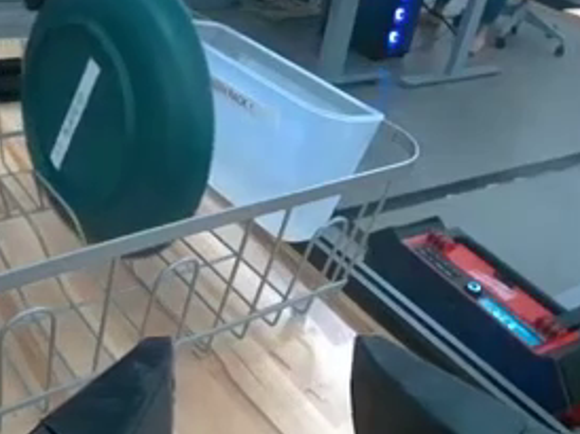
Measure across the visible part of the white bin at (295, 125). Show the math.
True span: about 10.6 cm
Edge pixels: (221, 194), (293, 66)
Span in the image = sqrt((293 - 221)^2 + (194 - 66)^2) = 147 px
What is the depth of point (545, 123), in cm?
309.1
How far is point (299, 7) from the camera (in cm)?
393.5
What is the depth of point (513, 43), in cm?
407.2
